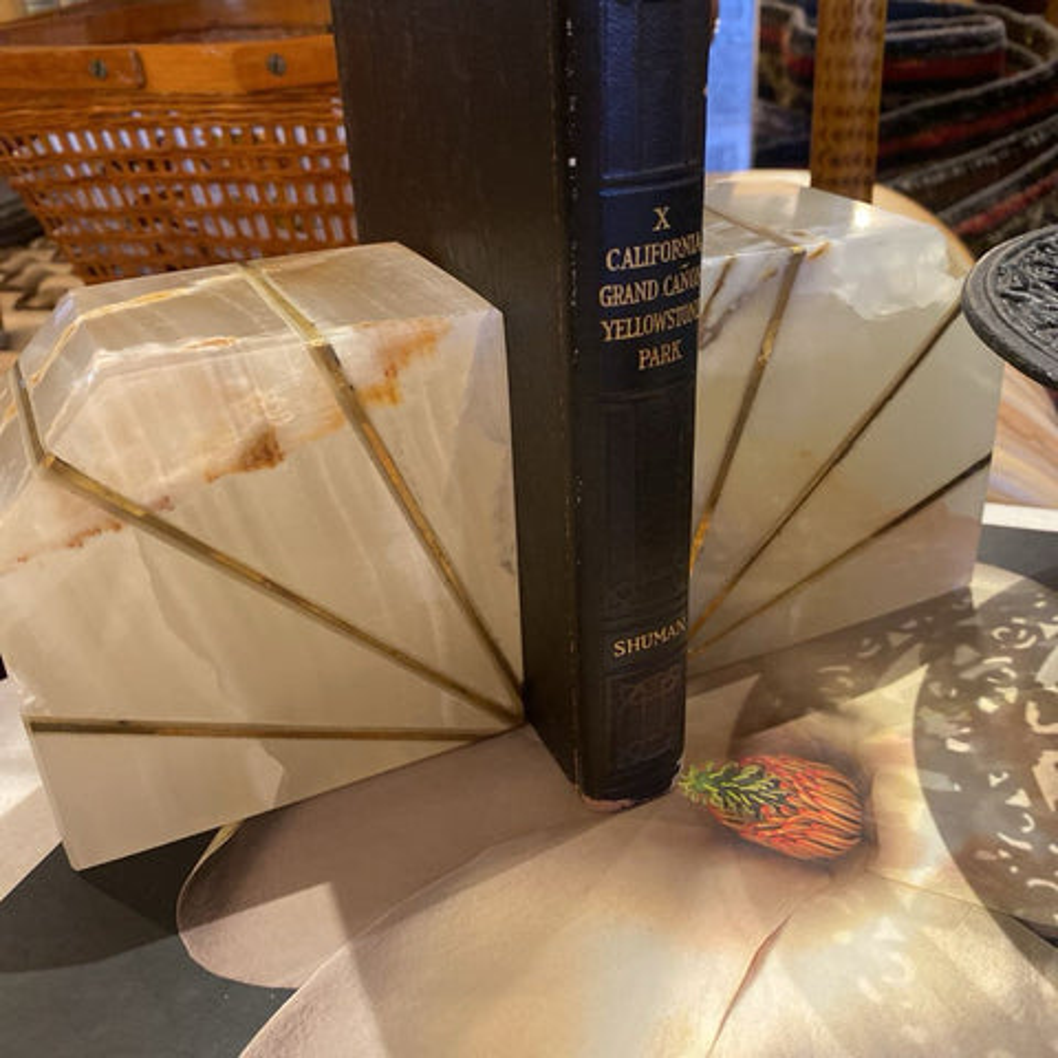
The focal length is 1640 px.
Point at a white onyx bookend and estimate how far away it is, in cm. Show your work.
Location: (827, 419)
Opposite edges: (814, 635), (840, 199)
Apparent size = √((840 − 814)² + (635 − 199)²) = 437 px
Physical size ≈ 13.0 cm
Distance = focal length × physical size ÷ apparent size = 1640 × 13.0 ÷ 437 = 48.8 cm
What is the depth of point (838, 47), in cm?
58.9
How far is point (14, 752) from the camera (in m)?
0.482
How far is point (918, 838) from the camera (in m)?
0.428
